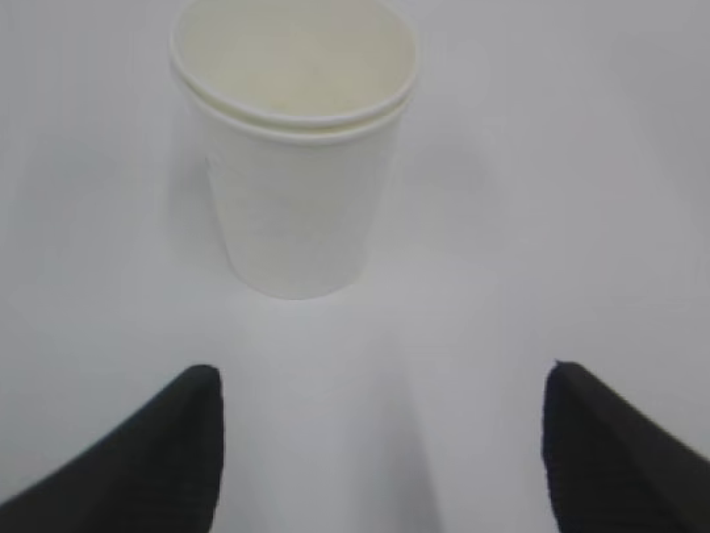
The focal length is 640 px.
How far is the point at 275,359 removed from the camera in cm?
20.8

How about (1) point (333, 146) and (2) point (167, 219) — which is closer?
(1) point (333, 146)

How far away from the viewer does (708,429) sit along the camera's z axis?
0.202 m

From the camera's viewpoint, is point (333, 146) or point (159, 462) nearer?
point (159, 462)

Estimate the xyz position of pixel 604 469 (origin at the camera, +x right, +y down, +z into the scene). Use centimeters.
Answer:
(3.5, 2.9, 9.3)

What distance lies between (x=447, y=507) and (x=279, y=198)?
0.098 meters

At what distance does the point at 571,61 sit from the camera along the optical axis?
334mm

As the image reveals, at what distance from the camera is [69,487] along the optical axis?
0.079 meters

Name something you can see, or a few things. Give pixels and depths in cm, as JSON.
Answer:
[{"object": "cup", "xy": [300, 198], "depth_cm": 18.3}]

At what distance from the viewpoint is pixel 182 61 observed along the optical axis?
0.170m

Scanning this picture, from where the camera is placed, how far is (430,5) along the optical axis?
0.363 metres

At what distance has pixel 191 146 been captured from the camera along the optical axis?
0.889 ft

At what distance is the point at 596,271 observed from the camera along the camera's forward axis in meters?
0.241

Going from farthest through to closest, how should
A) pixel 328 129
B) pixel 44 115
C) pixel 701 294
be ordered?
pixel 44 115 → pixel 701 294 → pixel 328 129

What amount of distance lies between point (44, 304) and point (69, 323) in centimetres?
1.2

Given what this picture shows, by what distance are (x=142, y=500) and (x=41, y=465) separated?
0.117 meters

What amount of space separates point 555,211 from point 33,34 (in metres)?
0.259

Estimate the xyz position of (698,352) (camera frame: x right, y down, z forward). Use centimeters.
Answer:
(11.7, 2.9, 22.0)
